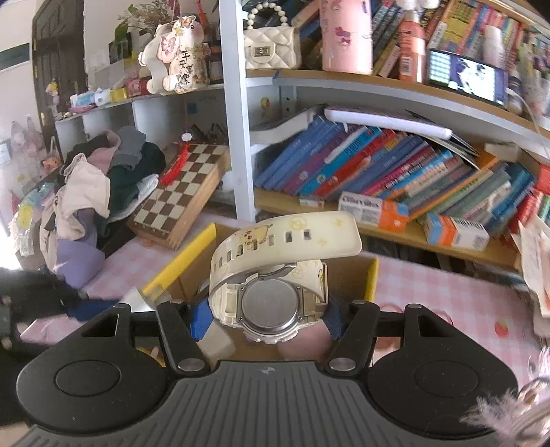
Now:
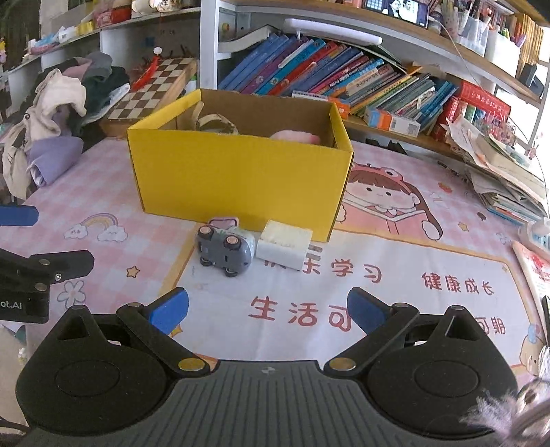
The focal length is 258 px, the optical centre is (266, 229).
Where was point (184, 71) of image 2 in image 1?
[216, 165]
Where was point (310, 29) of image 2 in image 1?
[357, 123]
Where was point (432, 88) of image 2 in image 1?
[507, 184]
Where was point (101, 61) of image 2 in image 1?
[130, 142]
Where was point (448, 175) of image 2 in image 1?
[510, 302]
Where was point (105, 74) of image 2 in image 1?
[133, 162]
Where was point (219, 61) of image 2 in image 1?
[254, 154]
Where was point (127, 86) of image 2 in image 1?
[155, 180]
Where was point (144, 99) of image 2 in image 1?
[169, 203]
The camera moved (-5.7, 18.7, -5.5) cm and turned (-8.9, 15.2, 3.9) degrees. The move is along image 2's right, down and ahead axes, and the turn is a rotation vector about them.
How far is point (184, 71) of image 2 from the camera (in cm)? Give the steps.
Match in image 1: (216, 165)
Lens distortion: too large to triangulate
Depth by eye ≈ 53.4 cm
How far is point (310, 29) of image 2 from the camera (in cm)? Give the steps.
Match in image 1: (357, 123)
Lens distortion: too large to triangulate
Depth by eye ≈ 40.7 cm
